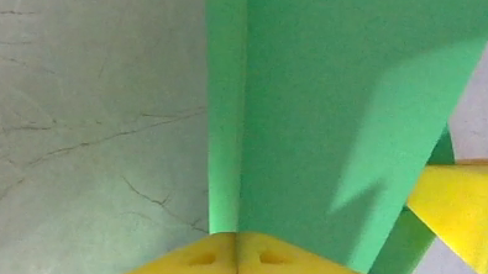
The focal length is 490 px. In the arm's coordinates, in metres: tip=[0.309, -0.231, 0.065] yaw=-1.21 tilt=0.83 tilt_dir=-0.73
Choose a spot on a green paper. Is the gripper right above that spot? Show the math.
Green paper: pixel (347, 41)
Going straight down, the gripper lands at: (111, 198)
Offset right in the picture ≈ 0.061 m
Offset up in the picture ≈ 0.040 m
Picture right, in the arm's axes = (cos(yaw), sin(yaw)) = (cos(-1.21), sin(-1.21)) = (0.353, -0.936)
Picture up, in the arm's axes = (-sin(yaw), cos(yaw)) = (0.936, 0.353)
Move = offset right × picture right + offset up × picture up = 0.061 × (0.353, -0.936) + 0.040 × (0.936, 0.353) = (0.059, -0.043) m
Goal = tip + move = (0.309, -0.231) + (0.059, -0.043) = (0.368, -0.274) m
Length of the move = √(0.059² + (-0.043)²) = 0.073 m
Lined up (within 0.02 m)? 0.073 ≥ 0.02, so no
